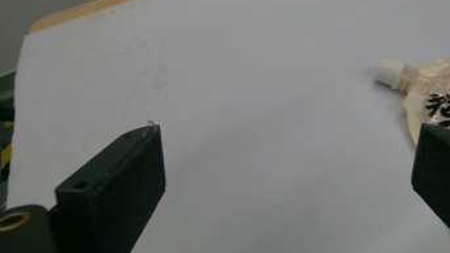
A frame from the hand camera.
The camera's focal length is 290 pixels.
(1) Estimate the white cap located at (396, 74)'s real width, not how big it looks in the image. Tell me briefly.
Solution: Probably around 2.5 cm.
